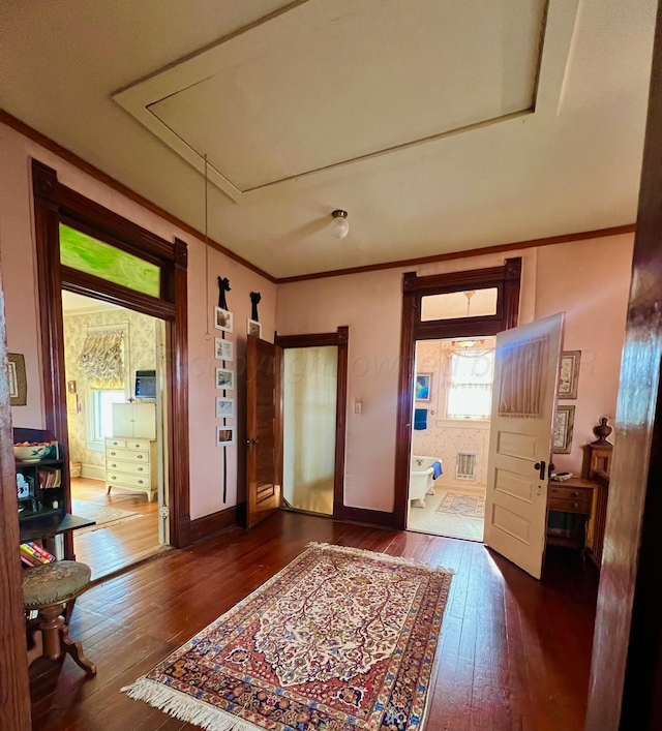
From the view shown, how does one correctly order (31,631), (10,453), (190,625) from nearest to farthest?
1. (10,453)
2. (31,631)
3. (190,625)

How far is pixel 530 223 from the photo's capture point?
112 inches

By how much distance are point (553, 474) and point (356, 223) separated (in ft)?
9.26

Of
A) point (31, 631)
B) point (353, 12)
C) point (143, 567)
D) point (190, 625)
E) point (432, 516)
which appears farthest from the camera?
point (432, 516)

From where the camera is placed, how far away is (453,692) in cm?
157

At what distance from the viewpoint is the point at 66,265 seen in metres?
2.19

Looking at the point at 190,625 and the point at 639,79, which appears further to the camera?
the point at 190,625

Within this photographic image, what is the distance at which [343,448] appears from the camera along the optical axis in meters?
3.85

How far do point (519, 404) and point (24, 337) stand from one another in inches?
143

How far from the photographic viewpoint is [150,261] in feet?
9.23

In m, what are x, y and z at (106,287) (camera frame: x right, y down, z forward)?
(-1.65, -0.57, 2.40)

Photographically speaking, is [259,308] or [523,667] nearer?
[523,667]

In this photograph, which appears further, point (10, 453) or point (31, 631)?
point (31, 631)

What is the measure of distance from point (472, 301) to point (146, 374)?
4657 mm

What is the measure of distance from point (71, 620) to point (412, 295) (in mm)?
3774

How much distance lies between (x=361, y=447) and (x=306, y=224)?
242 cm

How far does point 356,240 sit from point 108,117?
2.04m

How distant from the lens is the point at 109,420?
552 cm

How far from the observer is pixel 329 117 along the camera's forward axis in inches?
69.4

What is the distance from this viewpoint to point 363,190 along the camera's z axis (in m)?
2.42

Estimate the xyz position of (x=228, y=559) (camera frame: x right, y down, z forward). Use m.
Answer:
(-0.87, 1.65, 2.79)

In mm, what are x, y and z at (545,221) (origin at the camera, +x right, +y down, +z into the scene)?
(1837, -1230, 2811)

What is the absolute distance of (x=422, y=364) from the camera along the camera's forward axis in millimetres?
5789
